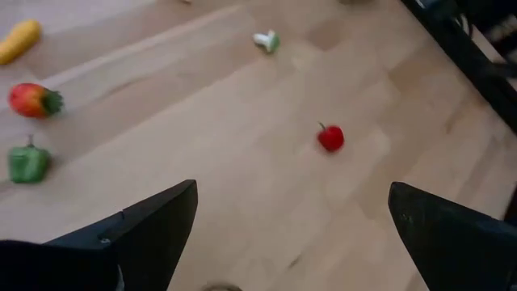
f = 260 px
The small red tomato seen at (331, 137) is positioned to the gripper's right.
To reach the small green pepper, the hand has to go left.
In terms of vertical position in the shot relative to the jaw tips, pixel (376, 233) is further down.
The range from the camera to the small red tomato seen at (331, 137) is 35 centimeters.
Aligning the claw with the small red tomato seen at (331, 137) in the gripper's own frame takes 8 centimeters to the right and 5 centimeters down.
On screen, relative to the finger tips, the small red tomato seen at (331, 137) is higher.
